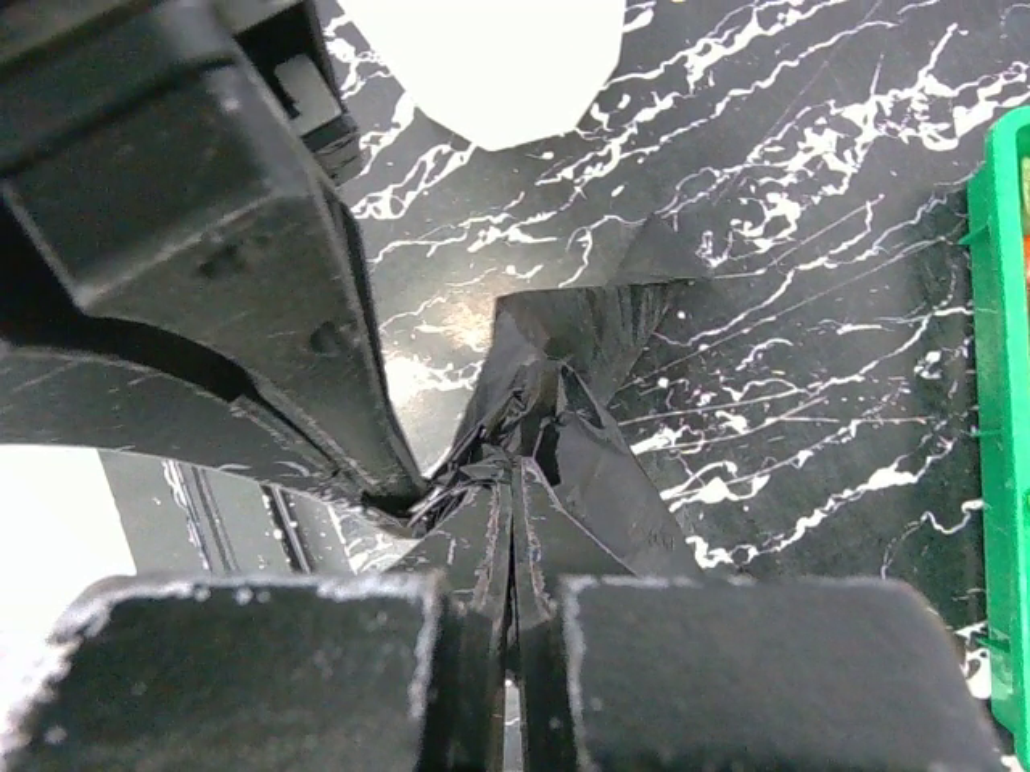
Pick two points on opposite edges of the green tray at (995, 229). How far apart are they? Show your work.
True size: about 35.0 cm
Edges: (997, 123), (997, 716)
Size in pixels = 716 - 123 = 593 px
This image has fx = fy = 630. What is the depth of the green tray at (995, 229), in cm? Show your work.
Distance from the camera = focal length * true size / size in pixels = 630 * 35.0 / 593 = 37.2 cm
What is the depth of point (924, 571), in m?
0.393
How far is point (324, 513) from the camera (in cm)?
46.7
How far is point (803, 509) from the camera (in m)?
0.409
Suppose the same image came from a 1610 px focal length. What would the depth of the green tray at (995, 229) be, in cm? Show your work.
Distance from the camera = focal length * true size / size in pixels = 1610 * 35.0 / 593 = 95.0 cm
